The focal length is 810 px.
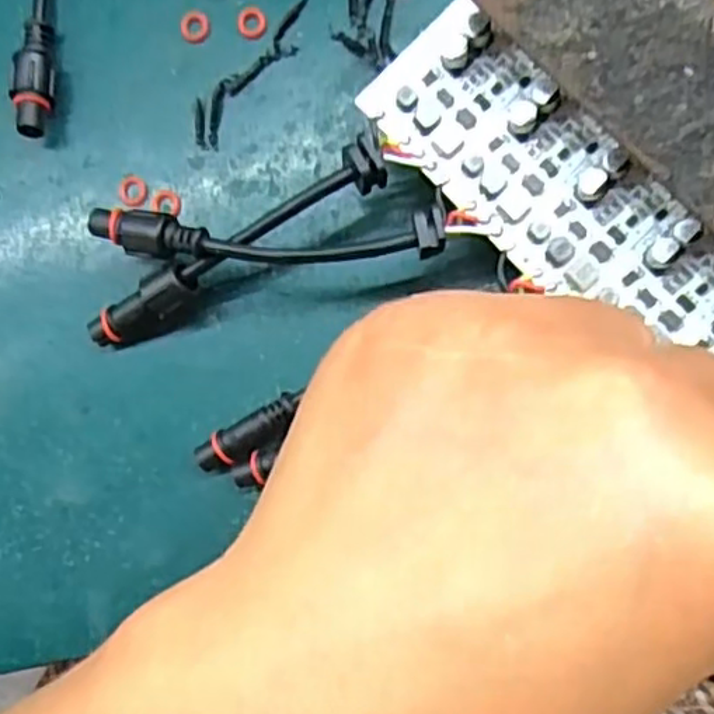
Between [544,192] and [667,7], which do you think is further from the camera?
[544,192]

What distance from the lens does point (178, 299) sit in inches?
8.78

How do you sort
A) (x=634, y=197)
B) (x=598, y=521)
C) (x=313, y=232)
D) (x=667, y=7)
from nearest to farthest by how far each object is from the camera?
(x=598, y=521) < (x=667, y=7) < (x=634, y=197) < (x=313, y=232)

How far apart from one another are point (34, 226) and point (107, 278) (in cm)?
2.9

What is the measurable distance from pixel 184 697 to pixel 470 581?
1.90 inches

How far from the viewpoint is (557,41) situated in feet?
0.624

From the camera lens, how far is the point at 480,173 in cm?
21.0

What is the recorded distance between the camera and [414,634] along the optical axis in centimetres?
11.3

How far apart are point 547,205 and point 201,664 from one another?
0.461 ft

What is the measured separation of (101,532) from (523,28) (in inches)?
6.90

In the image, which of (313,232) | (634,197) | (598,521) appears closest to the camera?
(598,521)

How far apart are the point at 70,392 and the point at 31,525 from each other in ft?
0.138

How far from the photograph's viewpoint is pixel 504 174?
209 millimetres

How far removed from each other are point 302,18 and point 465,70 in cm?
5.5

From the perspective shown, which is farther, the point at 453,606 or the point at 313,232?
the point at 313,232

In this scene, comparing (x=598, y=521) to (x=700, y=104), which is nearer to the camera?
(x=598, y=521)

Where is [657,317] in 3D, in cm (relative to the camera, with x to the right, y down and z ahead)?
(7.3, -0.9, 20.4)

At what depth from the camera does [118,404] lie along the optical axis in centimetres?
23.9

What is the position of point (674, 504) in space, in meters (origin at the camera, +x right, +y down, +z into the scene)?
(0.041, 0.019, 0.106)

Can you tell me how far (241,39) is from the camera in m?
0.240

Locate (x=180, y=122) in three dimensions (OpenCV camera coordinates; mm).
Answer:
(-52, -68, 241)

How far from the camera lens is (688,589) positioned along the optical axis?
0.347ft

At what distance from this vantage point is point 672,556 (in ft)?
0.347
